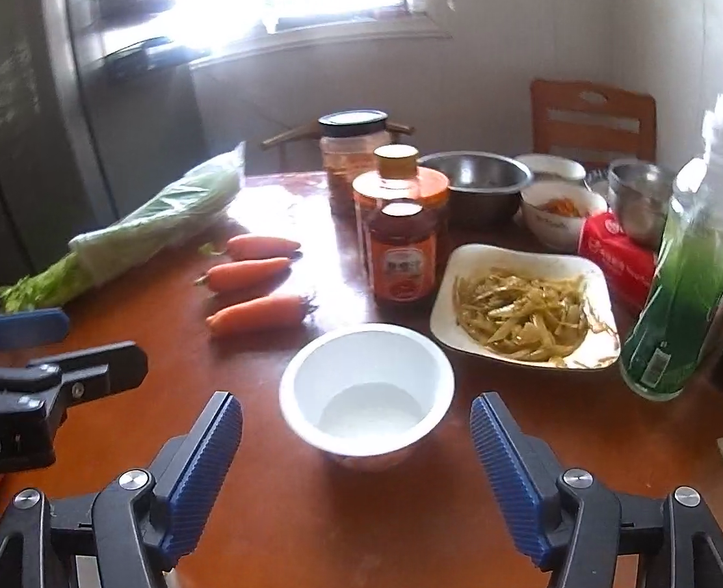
Measured from the camera, the point at column 369, row 35 is 1.13 metres away.
Measured from the camera, the point at column 451, row 181 is 0.57 metres away.
Measured from the camera, the point at column 391, row 61 is 1.17 metres away.
Measured from the camera, the point at column 454, row 75 is 1.17 metres away.
